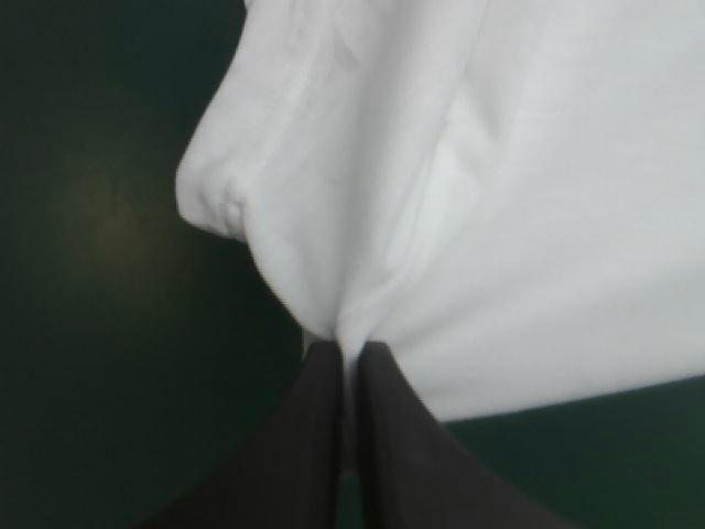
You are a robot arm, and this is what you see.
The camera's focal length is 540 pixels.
- Check which of pixel x=185, y=116 and pixel x=368, y=484 is farther from the camera.
- pixel x=185, y=116
- I'm wondering how far pixel x=131, y=484 is from pixel x=185, y=116. Give it in millimetres.
- about 152 mm
- Camera distance of pixel x=71, y=328, in millimetres?
- about 210 mm
- Could you check if pixel x=166, y=230 is closer to the camera than 100 mm? (Y/N)
- N
- Compute the depth of pixel x=22, y=333 in camera coordinates. Give it in millimetres.
- about 210 mm
